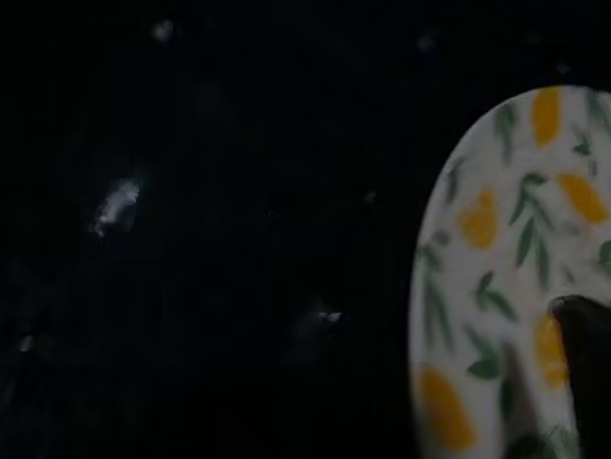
Question: Measured from the camera, is pixel (x=405, y=205) farther than pixel (x=569, y=313)? Return a boolean.
Answer: True

Question: Length of the straight line joining pixel (x=349, y=274) and pixel (x=113, y=249)?
Answer: 5.0 cm

Question: Compute the norm of the vector from pixel (x=427, y=73) to pixel (x=398, y=264).
Answer: 6.2 cm

Question: How far does pixel (x=460, y=281) sit from pixel (x=569, y=313)?
Answer: 2.2 cm

Question: How far away from the viewer does pixel (x=427, y=73) sit?
Answer: 18.8 cm

Question: Camera distance of pixel (x=349, y=274)?
Answer: 14.9 cm

Question: I'm trying to tell which is farther from the camera, pixel (x=398, y=264) or pixel (x=460, y=281).
Answer: Pixel (x=398, y=264)

Question: Give me the range from the camera to pixel (x=113, y=249).
Answer: 12.3 cm

